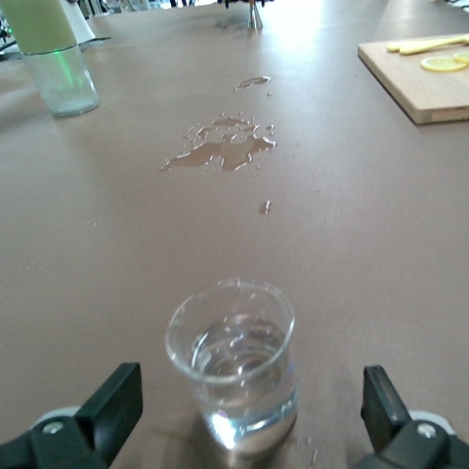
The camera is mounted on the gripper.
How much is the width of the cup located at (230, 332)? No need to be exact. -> 0.05 m.
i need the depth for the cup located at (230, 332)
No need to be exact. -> 0.20 m.
